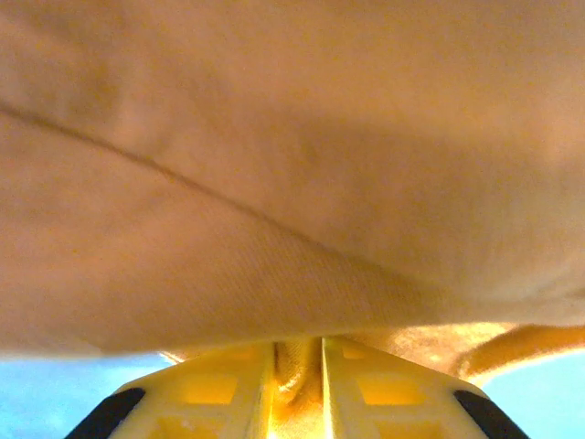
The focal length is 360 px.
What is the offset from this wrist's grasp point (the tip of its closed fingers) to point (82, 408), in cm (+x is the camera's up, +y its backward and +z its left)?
(-2.3, -0.5, 6.0)

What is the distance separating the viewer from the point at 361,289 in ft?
0.236

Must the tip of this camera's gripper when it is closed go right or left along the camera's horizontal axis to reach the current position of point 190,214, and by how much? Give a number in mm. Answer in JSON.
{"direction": "left", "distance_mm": 21}

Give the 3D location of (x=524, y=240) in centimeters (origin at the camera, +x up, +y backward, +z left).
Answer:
(-0.4, -7.1, -4.6)

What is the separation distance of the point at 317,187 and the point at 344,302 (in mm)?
24

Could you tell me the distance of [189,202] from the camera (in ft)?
0.233

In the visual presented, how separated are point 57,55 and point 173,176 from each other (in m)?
0.031

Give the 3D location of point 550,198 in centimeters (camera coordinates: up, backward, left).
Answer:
(0.4, -7.1, -5.1)

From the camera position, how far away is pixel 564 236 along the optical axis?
7.1 centimetres

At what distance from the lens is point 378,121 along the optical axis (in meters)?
0.067

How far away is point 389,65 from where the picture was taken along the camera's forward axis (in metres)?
0.064

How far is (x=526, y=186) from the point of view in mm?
70

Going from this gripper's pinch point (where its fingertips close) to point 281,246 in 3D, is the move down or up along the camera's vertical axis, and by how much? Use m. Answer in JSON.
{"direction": "up", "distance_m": 0.024}

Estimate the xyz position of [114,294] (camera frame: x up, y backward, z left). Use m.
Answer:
(-0.015, -0.072, 0.036)

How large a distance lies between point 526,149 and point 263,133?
0.166 ft

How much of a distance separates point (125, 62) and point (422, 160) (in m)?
0.060

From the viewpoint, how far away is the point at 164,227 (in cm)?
7.1

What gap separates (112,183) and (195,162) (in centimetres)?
1.7

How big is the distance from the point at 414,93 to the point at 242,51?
0.032 m

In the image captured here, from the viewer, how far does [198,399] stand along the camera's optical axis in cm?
6.8

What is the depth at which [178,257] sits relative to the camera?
2.77 inches

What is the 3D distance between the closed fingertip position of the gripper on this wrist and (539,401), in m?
0.071
